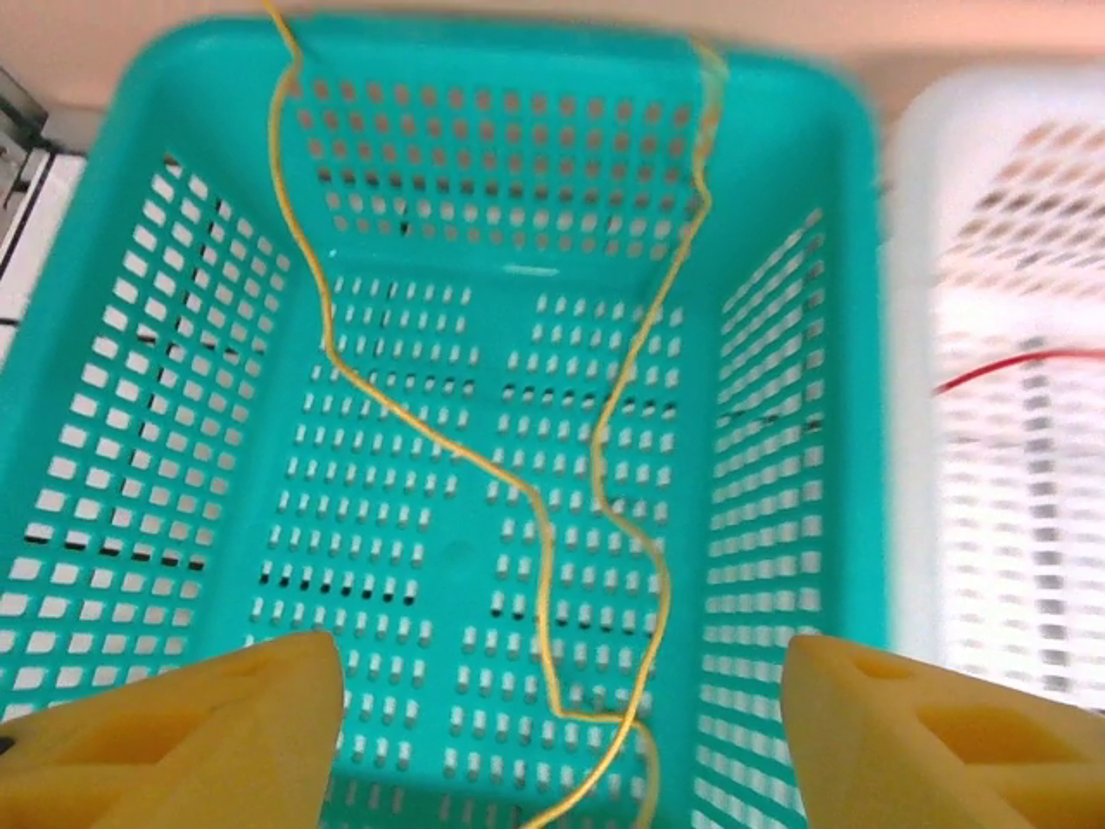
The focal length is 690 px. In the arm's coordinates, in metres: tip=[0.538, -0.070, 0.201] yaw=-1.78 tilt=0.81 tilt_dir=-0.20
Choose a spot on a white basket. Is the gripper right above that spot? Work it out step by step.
White basket: pixel (998, 147)
Spot straight below the gripper: (559, 666)
Gap right in the picture ≈ 0.158 m
Gap up in the picture ≈ 0.175 m
Picture right, in the arm's axes = (cos(yaw), sin(yaw)) = (cos(-1.78), sin(-1.78)) = (-0.208, -0.978)
Picture up, in the arm's axes = (-sin(yaw), cos(yaw)) = (0.978, -0.208)
Move = gap right × picture right + gap up × picture up = 0.158 × (-0.208, -0.978) + 0.175 × (0.978, -0.208) = (0.138, -0.191) m
Target = tip + move = (0.538, -0.070) + (0.138, -0.191) = (0.676, -0.261) m
Distance to move = √(0.138² + (-0.191)²) = 0.236 m
Lined up (within 0.02 m)? 0.236 ≥ 0.02, so no
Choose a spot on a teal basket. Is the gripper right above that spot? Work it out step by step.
Teal basket: pixel (213, 496)
Spot straight below the gripper: (559, 666)
Gap right in the picture ≈ -0.142 m
Gap up in the picture ≈ 0.065 m
Picture right, in the arm's axes = (cos(yaw), sin(yaw)) = (cos(-1.78), sin(-1.78)) = (-0.208, -0.978)
Picture up, in the arm's axes = (-sin(yaw), cos(yaw)) = (0.978, -0.208)
Move = gap right × picture right + gap up × picture up = -0.142 × (-0.208, -0.978) + 0.065 × (0.978, -0.208) = (0.093, 0.125) m
Target = tip + move = (0.538, -0.070) + (0.093, 0.125) = (0.631, 0.055) m
Distance to move = √(0.093² + 0.125²) = 0.156 m
Lined up (within 0.02 m)? 0.156 ≥ 0.02, so no
